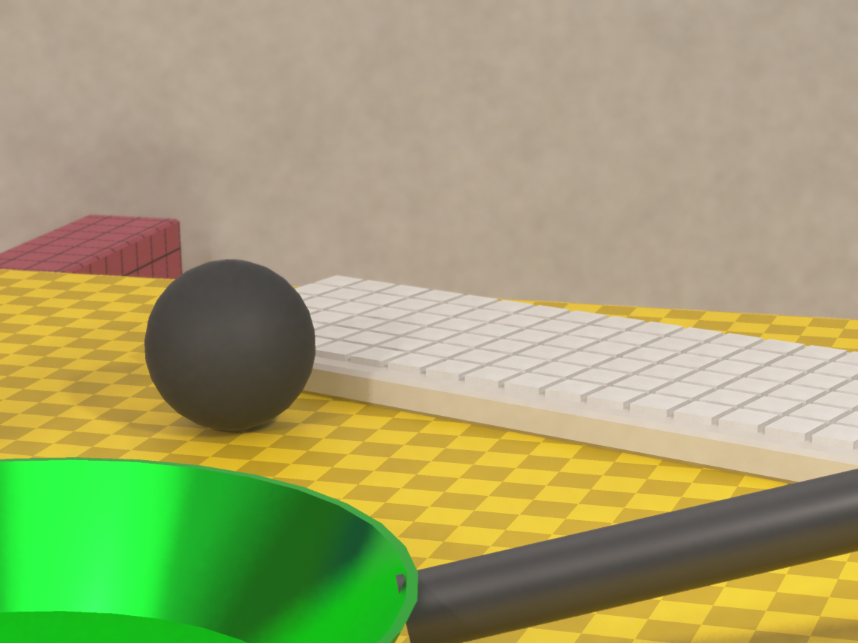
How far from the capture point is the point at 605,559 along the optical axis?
619 mm

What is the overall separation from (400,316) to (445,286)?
2.044 m

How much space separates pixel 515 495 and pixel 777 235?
89.61 inches

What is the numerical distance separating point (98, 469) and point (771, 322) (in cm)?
42.0

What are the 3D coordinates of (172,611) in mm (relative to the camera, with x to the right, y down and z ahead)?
(-78, 88, 706)

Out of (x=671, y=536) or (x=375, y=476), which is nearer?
(x=671, y=536)

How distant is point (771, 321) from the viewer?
1057mm

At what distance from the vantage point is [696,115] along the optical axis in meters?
3.011

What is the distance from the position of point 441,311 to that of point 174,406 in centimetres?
16.4

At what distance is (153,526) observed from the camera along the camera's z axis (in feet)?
2.352

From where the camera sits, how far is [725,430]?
84.8 cm

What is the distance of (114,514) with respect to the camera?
72.2 centimetres

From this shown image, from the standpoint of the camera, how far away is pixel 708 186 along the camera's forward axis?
3.035 m

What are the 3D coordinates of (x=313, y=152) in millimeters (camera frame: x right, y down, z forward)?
(-149, -219, 3006)

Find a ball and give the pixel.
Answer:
(229,344)

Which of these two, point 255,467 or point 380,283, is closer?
point 255,467

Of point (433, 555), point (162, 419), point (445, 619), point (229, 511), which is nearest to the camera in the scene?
point (445, 619)

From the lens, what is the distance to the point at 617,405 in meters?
0.878
